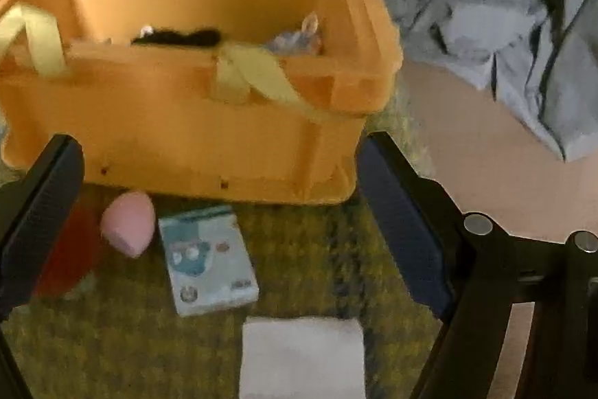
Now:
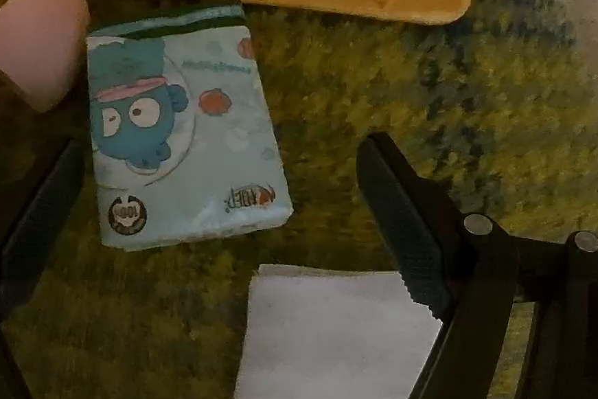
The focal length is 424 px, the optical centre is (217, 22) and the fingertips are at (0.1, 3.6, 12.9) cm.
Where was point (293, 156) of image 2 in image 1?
[260, 271]
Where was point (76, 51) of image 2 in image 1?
[153, 228]
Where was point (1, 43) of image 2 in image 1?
[116, 225]
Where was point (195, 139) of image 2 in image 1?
[215, 262]
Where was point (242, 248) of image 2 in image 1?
[237, 313]
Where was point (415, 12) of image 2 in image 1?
[321, 198]
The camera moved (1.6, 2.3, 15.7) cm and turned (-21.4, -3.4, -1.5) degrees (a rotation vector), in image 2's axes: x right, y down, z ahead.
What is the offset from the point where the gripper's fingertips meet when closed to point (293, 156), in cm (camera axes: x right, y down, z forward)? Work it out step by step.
In image 1: (260, 271)
Lens distortion: too large to triangulate
Estimated depth ≈ 13.1 cm
Right of the camera ≈ 2.5 cm
Down from the camera ≈ 4.3 cm
From the fingertips = (right, down, depth) − fingertips = (2.5, 4.3, 13.1) − (0.1, 3.6, 12.9) = (2.4, 0.7, 0.2) cm
If I closed now, would that point be between the fingertips? maybe
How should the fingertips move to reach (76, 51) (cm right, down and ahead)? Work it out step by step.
In image 1: (153, 228)
Lens distortion: too large to triangulate
Estimated depth ≈ 13.2 cm
Right of the camera ≈ -4.6 cm
Down from the camera ≈ 1.0 cm
From the fingertips = (right, down, depth) − fingertips = (-4.6, 1.0, 13.2) − (0.1, 3.6, 12.9) = (-4.7, -2.6, 0.3) cm
If I closed now, would that point be between the fingertips? no
